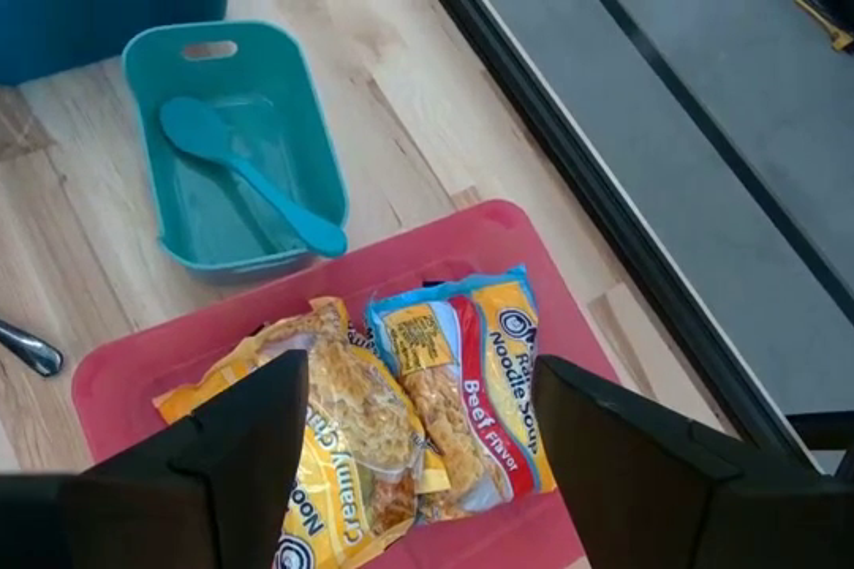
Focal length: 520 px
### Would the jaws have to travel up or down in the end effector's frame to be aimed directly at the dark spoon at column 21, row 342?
down

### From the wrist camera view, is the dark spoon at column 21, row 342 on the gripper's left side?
yes

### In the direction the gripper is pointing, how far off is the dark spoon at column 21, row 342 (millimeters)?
around 159 mm

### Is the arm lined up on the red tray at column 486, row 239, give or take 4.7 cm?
no

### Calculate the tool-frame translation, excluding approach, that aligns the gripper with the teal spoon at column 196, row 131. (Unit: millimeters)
left by 129 mm, then up by 33 mm

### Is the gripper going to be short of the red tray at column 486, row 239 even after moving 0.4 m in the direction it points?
no

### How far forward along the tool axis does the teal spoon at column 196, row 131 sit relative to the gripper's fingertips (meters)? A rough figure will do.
around 0.26 m

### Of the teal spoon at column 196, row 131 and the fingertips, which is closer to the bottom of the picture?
the fingertips

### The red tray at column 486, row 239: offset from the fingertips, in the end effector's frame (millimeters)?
right by 59 mm, then down by 31 mm, then forward by 220 mm

